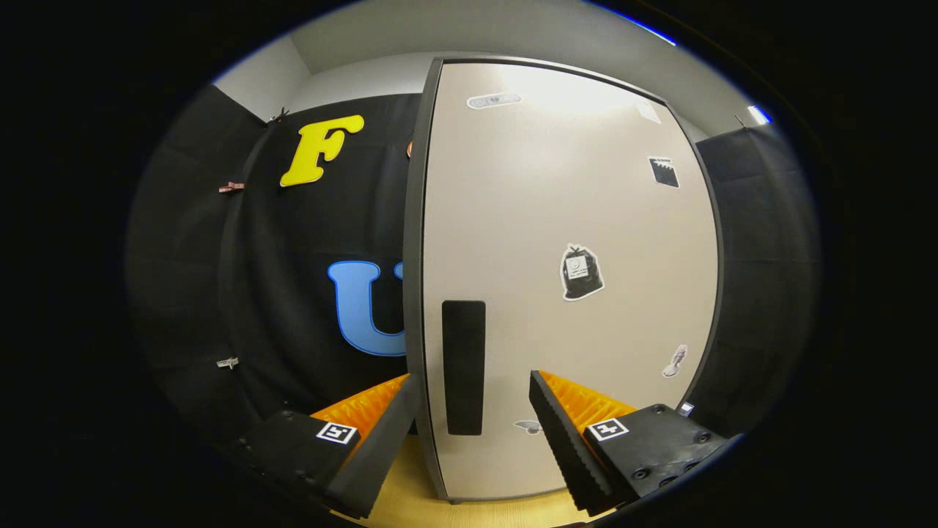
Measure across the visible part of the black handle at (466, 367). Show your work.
True size ≈ 3.3 cm
Opposite edges: (443, 367), (484, 367)
Size in the image = 484 - 443 = 41 px
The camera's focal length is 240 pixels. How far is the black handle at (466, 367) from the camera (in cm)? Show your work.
Distance = focal length · true size / size in the image = 240 · 3.3 / 41 = 19.3 cm
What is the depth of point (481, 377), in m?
0.184
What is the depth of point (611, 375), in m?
0.186
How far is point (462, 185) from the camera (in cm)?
18.5
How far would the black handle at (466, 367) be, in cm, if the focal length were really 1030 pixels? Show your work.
Distance = focal length · true size / size in the image = 1030 · 3.3 / 41 = 82.9 cm
